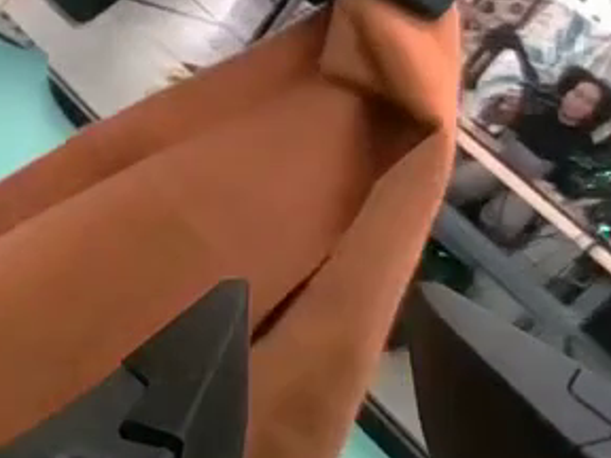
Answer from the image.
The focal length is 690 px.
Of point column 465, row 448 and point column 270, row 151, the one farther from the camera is point column 270, row 151.
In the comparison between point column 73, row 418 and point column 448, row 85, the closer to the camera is point column 73, row 418.
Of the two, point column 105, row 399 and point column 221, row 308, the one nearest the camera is point column 105, row 399.
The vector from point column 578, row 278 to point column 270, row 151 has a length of 2.895 m.
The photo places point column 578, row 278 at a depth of 2.817 m.
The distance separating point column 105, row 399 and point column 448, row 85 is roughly 0.107 m.
